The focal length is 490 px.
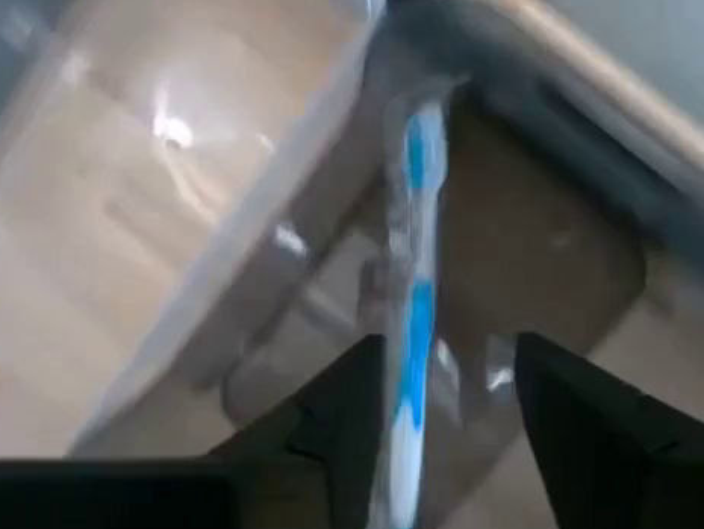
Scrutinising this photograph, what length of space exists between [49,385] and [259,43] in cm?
18.7

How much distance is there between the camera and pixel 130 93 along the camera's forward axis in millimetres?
221

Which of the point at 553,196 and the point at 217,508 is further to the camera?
the point at 553,196

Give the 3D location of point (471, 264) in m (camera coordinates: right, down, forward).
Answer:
(0.050, 0.000, 0.198)

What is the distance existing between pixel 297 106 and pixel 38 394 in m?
0.18

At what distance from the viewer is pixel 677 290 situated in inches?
7.16

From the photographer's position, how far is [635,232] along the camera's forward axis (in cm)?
18.2

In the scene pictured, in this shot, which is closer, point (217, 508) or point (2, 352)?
point (217, 508)

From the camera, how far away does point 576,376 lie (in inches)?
3.03

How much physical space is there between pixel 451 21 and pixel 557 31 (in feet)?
0.13

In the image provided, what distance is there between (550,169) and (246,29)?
13.6 centimetres

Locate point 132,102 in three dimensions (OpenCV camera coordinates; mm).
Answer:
(-93, -69, 221)

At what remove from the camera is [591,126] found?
173 mm

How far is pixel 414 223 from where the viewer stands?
198mm

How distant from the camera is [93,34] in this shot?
22.1 cm

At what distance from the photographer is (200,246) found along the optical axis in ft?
0.73

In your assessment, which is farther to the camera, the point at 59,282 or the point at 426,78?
the point at 59,282

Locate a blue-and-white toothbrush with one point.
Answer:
(412, 303)
